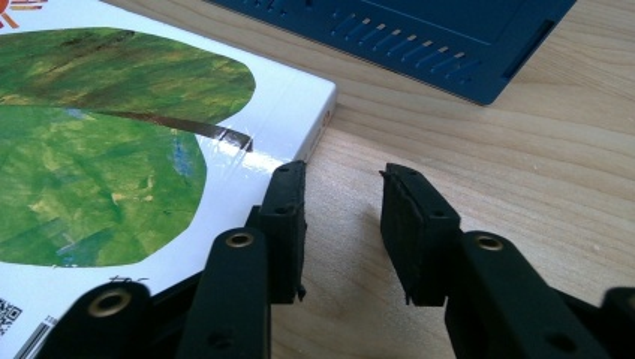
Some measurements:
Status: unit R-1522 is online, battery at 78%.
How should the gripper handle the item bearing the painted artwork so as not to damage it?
Grip it gently by its edges to avoid scratching or denting the glossy surface.
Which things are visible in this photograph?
Illustrated book, dark blue plastic object, gripper, wooden surface
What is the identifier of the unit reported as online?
R-1522
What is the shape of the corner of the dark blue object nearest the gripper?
Slightly rounded
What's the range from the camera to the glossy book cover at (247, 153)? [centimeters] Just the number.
10.4
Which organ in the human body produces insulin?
The pancreas
